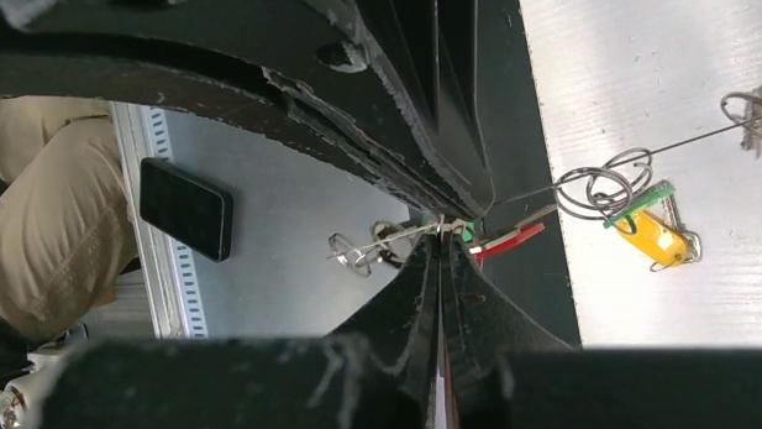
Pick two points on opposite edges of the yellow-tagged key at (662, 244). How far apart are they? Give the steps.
Actual size ≈ 4.1 cm
Opposite edges: (629, 219), (684, 261)
Size in the image = √((684 - 629)² + (261 - 219)²) = 69 px
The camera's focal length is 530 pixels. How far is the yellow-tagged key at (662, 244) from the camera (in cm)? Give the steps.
Distance from the camera = focal length · actual size / size in the image = 530 · 4.1 / 69 = 31.5 cm
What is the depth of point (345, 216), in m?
0.486
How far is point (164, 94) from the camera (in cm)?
8.8
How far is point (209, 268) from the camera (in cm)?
61.1
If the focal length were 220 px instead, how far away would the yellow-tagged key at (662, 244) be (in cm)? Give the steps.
Distance from the camera = focal length · actual size / size in the image = 220 · 4.1 / 69 = 13.1 cm
